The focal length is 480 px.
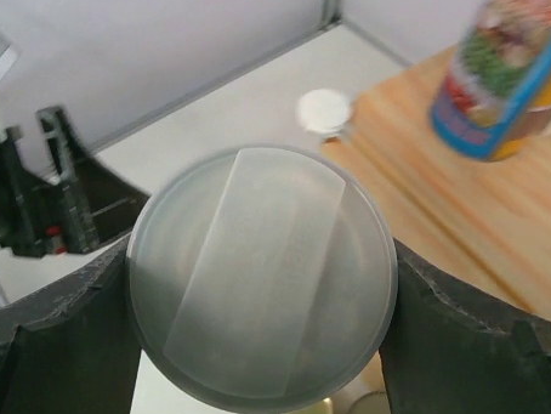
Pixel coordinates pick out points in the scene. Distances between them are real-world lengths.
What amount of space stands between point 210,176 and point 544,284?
0.221 m

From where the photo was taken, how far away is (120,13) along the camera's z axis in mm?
647

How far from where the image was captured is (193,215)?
0.383ft

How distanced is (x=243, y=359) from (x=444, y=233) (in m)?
0.202

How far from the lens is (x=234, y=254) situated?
4.49 inches

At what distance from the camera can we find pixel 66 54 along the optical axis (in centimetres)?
63.7

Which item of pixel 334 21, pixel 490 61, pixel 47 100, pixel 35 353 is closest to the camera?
pixel 35 353

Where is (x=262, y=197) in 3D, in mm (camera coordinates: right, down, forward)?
(-3, -2, 117)

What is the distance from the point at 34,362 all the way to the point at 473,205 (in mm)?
269

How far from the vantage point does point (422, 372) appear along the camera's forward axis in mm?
99

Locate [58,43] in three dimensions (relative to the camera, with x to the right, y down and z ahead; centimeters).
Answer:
(-29.1, -22.0, 61.8)

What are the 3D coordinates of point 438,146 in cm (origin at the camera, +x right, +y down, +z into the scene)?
(10.8, -4.0, 31.3)

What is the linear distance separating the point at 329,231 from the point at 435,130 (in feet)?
0.751

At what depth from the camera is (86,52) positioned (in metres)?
0.655

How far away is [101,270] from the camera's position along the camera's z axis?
4.21 inches

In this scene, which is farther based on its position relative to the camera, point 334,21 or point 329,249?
point 334,21

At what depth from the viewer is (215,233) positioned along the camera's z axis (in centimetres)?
11.5

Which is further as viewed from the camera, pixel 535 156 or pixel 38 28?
pixel 38 28

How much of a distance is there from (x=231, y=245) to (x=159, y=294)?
20 mm

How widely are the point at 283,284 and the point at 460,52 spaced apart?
0.227m

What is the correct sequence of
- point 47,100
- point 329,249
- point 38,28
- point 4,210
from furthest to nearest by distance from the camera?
point 47,100
point 38,28
point 4,210
point 329,249

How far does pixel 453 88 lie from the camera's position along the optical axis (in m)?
0.288

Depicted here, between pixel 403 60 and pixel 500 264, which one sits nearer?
pixel 500 264
